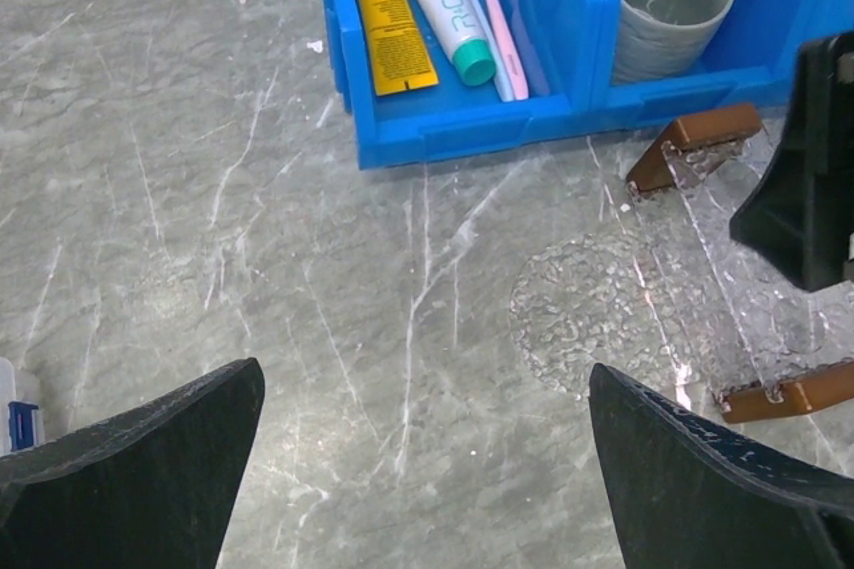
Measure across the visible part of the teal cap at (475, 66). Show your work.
Real span ≈ 3.0 cm
Opposite edges: (465, 43), (483, 83)
Apparent span = √((483 - 465)² + (83 - 43)²) = 44 px
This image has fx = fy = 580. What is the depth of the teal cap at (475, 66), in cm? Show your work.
Distance = focal length · real span / apparent span = 580 · 3.0 / 44 = 39.5 cm
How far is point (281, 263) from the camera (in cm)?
38.0
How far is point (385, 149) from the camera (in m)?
0.367
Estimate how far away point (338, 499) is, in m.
0.345
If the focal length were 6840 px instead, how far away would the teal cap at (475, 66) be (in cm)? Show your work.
Distance = focal length · real span / apparent span = 6840 · 3.0 / 44 = 466.4 cm
